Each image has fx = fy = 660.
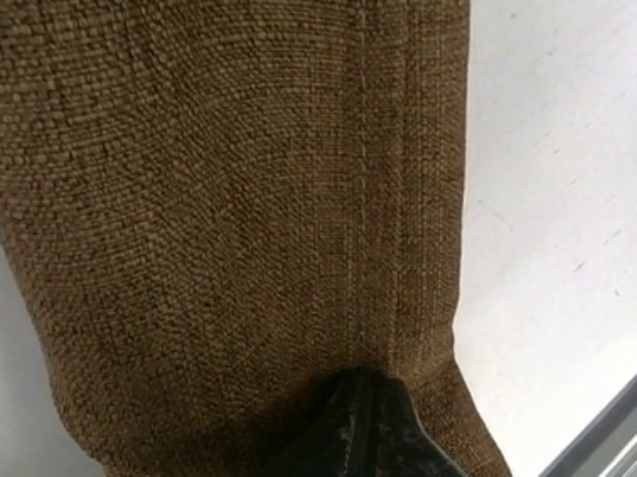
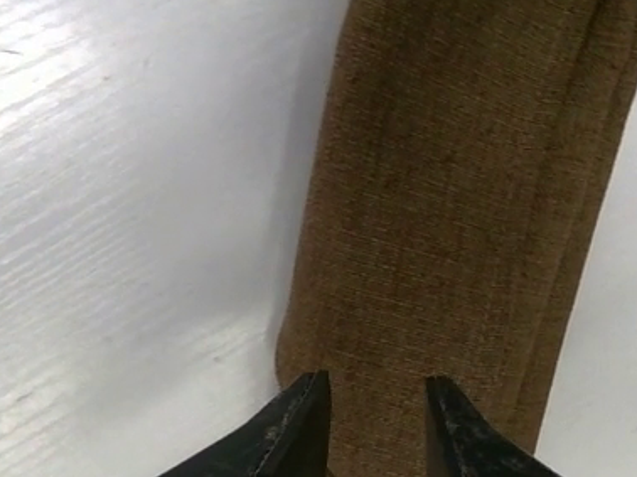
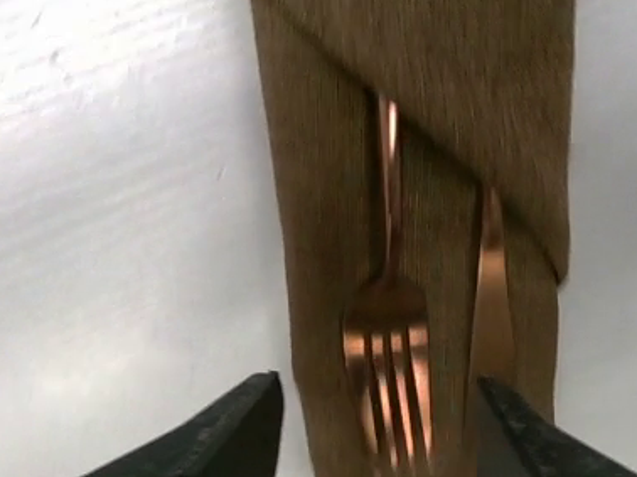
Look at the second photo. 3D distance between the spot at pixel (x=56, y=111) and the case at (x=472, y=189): 108 millimetres
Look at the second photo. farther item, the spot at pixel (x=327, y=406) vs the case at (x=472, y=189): The case at (x=472, y=189)
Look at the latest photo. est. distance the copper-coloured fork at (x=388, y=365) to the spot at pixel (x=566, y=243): 65 millimetres
